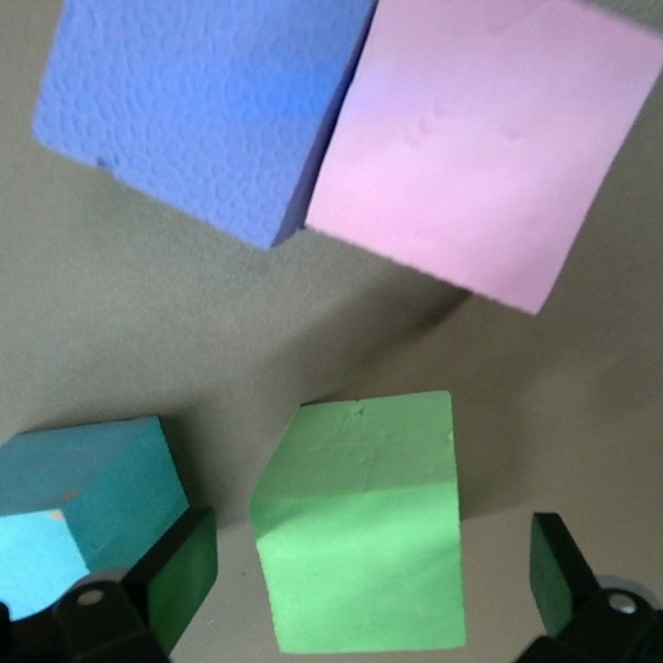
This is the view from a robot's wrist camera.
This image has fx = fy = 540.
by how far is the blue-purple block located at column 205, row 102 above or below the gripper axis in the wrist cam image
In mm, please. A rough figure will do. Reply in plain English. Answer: Offset is 117 millimetres up.
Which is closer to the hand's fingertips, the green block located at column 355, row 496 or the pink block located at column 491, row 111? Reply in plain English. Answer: Pretty sure it's the green block.
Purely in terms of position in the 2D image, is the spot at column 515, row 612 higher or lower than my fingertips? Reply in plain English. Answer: In the 2D image, the spot at column 515, row 612 appears lower than the fingertips.
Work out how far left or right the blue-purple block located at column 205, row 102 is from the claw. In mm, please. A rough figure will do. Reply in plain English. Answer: 33 millimetres left or so.
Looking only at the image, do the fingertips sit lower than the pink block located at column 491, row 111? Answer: Yes.
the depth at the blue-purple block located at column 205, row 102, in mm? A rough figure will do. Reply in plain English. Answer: Close to 115 millimetres.
